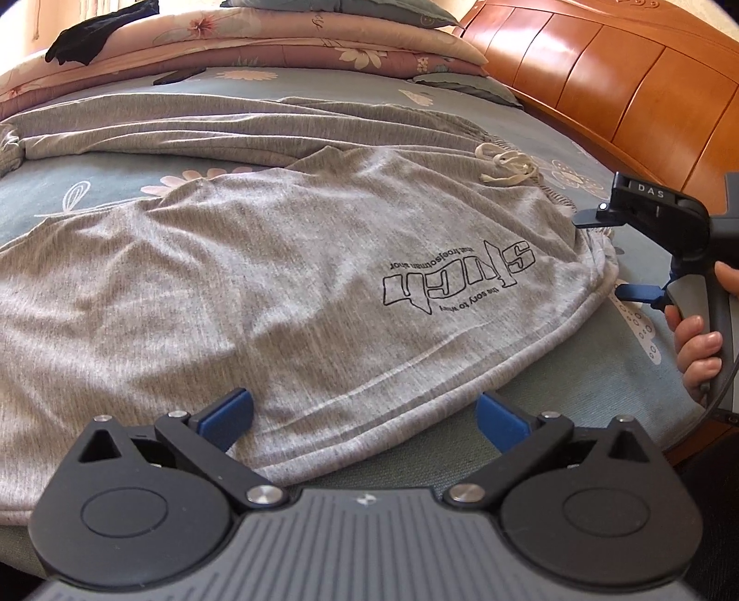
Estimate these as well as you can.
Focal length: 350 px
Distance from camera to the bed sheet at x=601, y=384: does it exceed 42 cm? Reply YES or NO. NO
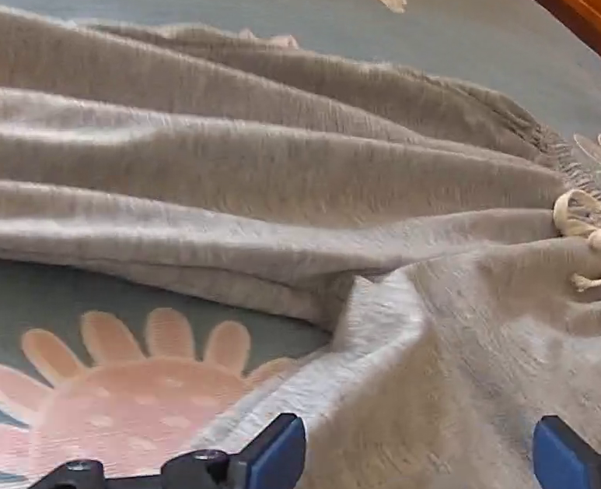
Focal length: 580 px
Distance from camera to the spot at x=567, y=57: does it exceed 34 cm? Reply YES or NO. YES
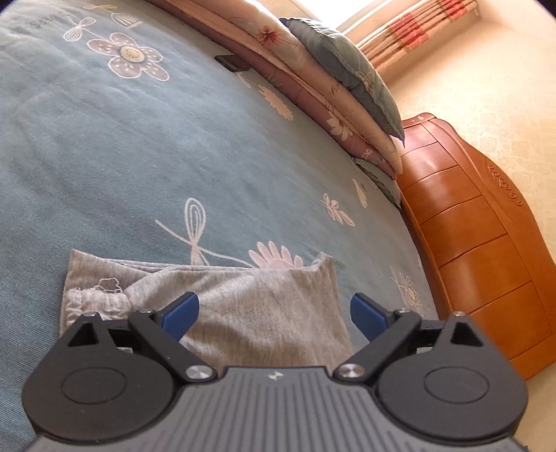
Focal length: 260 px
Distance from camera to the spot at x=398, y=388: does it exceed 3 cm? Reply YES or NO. YES
